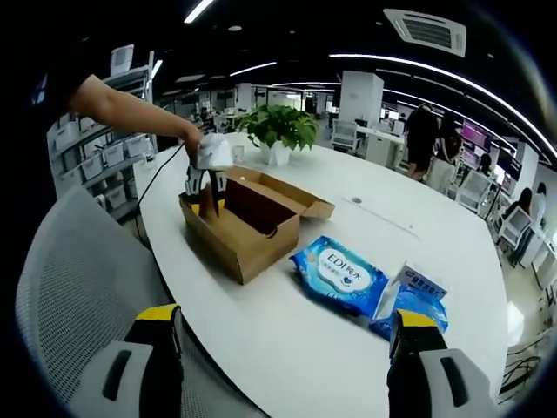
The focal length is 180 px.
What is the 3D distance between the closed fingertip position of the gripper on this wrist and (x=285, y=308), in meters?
0.19

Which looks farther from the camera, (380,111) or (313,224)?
(380,111)

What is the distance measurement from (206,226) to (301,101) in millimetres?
6589

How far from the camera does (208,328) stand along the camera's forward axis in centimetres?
25.1

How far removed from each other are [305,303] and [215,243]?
20.0 centimetres

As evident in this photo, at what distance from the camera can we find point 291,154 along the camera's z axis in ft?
3.38

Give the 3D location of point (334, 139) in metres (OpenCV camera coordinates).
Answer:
(0.924, -1.610, 3.149)

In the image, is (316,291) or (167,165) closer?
(316,291)

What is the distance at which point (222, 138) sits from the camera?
31.5cm

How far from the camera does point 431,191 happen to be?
78.1 cm

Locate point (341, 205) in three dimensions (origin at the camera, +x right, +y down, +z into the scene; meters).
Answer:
(0.181, -0.063, 0.580)

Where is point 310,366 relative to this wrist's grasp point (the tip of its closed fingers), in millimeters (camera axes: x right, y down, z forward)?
(25, 154, 84)

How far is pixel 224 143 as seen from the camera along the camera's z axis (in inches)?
12.94

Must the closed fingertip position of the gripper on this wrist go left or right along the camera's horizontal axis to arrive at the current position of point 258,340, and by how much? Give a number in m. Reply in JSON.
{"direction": "left", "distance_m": 0.053}

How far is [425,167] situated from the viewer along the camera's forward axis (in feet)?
6.79

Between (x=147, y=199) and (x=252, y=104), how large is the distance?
6.73 m

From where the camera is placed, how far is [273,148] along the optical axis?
2.611ft

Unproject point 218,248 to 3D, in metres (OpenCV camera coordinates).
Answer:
(-0.126, 0.046, 0.329)

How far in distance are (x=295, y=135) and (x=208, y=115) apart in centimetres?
585.5

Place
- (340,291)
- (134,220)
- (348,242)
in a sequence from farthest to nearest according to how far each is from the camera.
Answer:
(134,220) > (348,242) > (340,291)

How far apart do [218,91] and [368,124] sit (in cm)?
524.5

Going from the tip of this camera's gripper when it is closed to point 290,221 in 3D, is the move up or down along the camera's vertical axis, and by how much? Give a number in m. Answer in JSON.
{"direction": "up", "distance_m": 0.061}

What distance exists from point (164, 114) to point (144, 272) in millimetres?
339

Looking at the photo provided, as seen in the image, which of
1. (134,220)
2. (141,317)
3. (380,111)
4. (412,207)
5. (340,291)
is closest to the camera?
(141,317)

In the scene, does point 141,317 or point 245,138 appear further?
point 245,138

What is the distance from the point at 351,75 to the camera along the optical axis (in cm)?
392.4

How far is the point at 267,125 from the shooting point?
2.305ft
